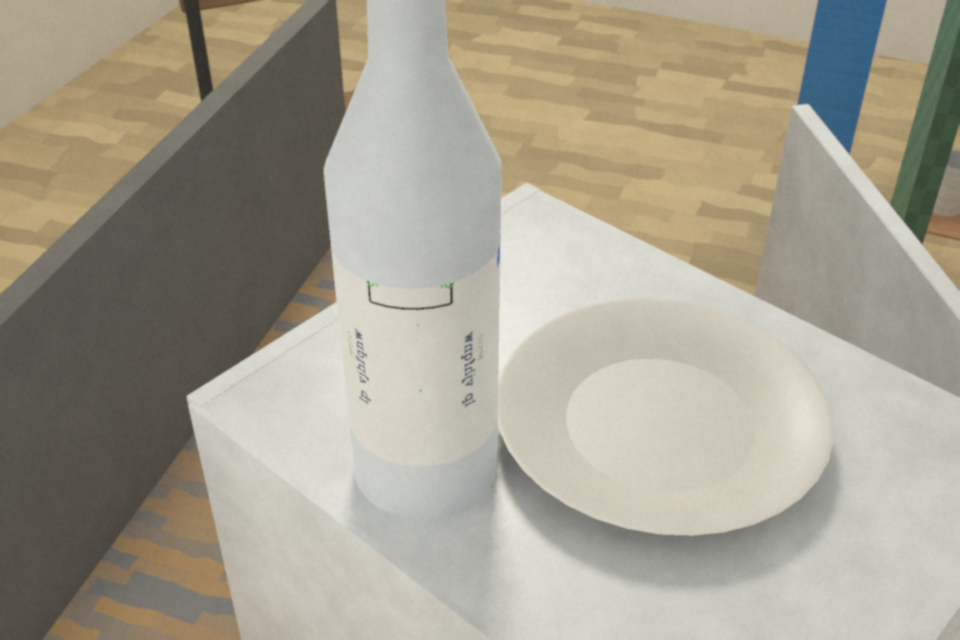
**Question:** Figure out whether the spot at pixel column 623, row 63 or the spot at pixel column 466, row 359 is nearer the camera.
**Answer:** the spot at pixel column 466, row 359

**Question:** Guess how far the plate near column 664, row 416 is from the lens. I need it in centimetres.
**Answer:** 63.8 cm

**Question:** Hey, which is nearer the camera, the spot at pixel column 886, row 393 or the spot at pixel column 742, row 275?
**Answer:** the spot at pixel column 886, row 393

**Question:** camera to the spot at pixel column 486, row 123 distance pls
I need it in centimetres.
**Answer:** 319.4 cm

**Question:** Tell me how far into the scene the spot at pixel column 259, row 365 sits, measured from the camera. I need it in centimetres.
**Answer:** 67.5 cm

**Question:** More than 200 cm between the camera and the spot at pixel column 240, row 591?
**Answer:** no

